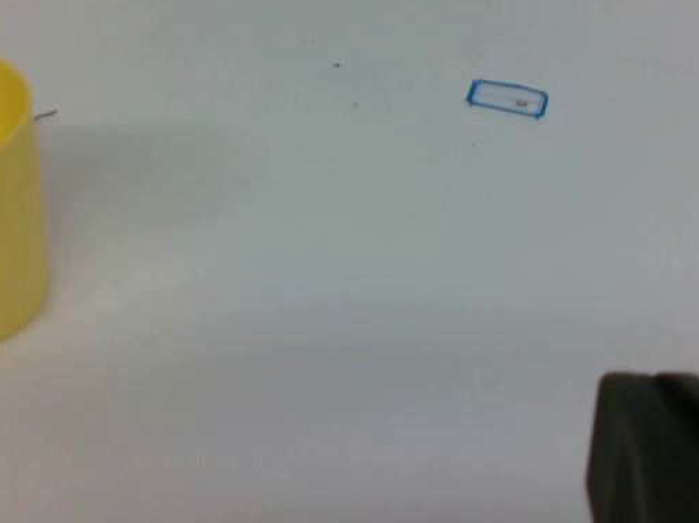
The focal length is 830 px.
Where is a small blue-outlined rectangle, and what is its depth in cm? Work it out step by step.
Location: (505, 100)
Opposite edges: (470, 90), (547, 106)
Size in pixels = sqrt((547 - 470)^2 + (106 - 90)^2) = 79 px
Actual size ≈ 3.9 cm
Depth = focal length * actual size / size in pixels = 830 * 3.9 / 79 = 41.0 cm
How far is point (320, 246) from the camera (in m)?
0.341
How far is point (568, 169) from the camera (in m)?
0.381
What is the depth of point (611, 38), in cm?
46.1
